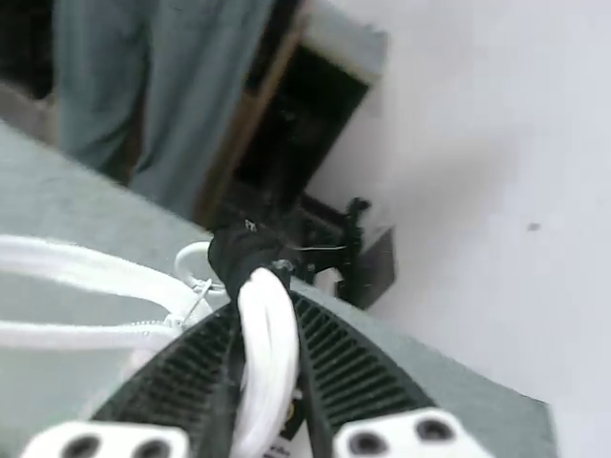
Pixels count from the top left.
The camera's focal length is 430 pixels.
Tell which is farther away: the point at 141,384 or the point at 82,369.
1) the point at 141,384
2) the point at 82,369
2)
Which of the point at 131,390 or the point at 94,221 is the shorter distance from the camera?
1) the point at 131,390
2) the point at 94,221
1)
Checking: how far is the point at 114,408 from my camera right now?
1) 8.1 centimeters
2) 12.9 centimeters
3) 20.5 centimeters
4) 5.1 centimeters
1)
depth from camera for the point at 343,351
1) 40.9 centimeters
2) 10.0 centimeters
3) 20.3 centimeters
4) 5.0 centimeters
2)
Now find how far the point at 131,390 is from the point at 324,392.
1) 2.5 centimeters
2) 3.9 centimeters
2)
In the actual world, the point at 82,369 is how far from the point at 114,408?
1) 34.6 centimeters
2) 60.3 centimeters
1)
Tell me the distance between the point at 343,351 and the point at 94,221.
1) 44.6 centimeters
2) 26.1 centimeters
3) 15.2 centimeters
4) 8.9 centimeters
1)
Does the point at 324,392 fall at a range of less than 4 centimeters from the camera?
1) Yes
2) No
2)
